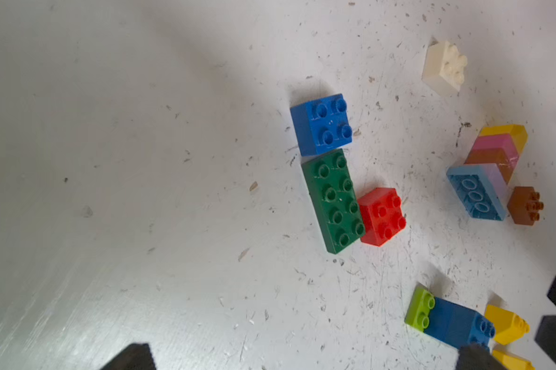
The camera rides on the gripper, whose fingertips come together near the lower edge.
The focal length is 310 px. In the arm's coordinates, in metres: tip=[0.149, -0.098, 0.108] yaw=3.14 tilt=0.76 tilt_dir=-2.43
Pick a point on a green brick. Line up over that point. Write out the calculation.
Green brick: at (326, 174)
Spot straight below the gripper: (201, 278)
Error right in the image ≈ 0.079 m
Error up in the image ≈ 0.055 m
Image right, in the arm's axes = (cos(yaw), sin(yaw)) = (cos(3.14), sin(3.14)) = (-1.000, 0.002)
Image up, in the arm's axes = (-sin(yaw), cos(yaw)) = (-0.002, -1.000)
Move = error right × image right + error up × image up = 0.079 × (-1.000, 0.002) + 0.055 × (-0.002, -1.000) = (-0.079, -0.055) m
Target = tip + move = (0.149, -0.098) + (-0.079, -0.055) = (0.070, -0.153) m
Length of the move = √((-0.079)² + (-0.055)²) = 0.096 m
Already lined up (within 0.02 m)? 0.096 ≥ 0.02, so no
